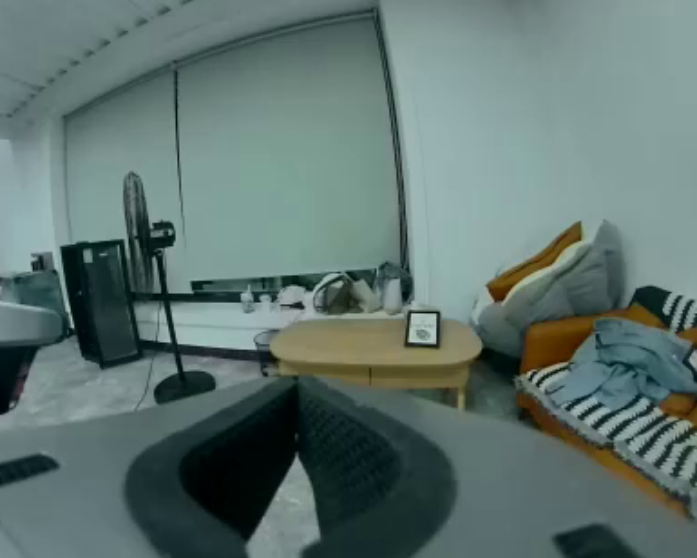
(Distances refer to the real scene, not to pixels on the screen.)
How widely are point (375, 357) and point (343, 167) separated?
1.305 meters

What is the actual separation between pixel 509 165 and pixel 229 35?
7.407 feet

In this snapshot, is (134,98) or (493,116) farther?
(134,98)

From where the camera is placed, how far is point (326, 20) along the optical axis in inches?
59.64

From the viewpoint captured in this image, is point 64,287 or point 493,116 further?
point 64,287

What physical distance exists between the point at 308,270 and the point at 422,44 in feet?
5.756

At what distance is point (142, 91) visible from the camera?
5.538ft

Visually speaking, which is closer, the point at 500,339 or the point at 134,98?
the point at 500,339

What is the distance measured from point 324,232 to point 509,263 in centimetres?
125.1

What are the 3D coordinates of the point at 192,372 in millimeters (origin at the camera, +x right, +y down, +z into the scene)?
(-1088, 703, 1736)

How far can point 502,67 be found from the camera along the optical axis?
1.399 metres

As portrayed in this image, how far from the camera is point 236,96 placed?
66.84 inches

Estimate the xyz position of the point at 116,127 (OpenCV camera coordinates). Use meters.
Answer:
(-2.178, -1.419, 1.777)

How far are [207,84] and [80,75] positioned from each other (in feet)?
5.015

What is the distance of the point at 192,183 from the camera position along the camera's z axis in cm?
187.5

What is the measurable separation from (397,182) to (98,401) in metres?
2.558

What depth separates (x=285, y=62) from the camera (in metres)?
1.628

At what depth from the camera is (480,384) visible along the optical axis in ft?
5.301

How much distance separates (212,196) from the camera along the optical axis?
189.5cm

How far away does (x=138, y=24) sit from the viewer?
4.139 feet

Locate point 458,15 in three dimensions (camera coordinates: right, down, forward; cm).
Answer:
(82.8, -169.7, 131.8)
